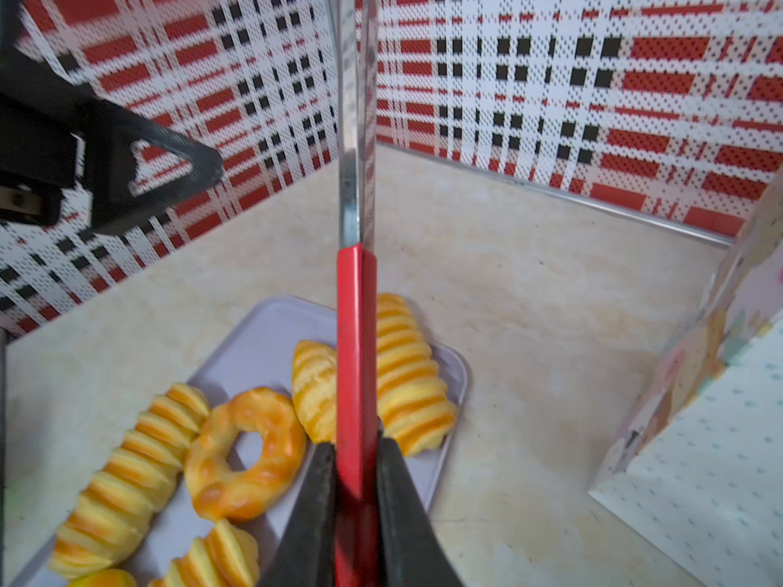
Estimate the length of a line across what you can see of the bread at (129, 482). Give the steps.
Physical span ≈ 5.8 cm
Endpoints: (104, 466), (164, 506)
Span in pixels = √((164 - 104)² + (506 - 466)²) = 72 px
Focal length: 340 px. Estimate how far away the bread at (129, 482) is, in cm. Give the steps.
Depth = focal length × physical span / span in pixels = 340 × 5.8 / 72 = 27.4 cm
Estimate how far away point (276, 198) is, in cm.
65.2
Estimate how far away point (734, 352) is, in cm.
13.5
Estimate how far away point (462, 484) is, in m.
0.266
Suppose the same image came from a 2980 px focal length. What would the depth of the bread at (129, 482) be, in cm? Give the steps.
Depth = focal length × physical span / span in pixels = 2980 × 5.8 / 72 = 240.1 cm
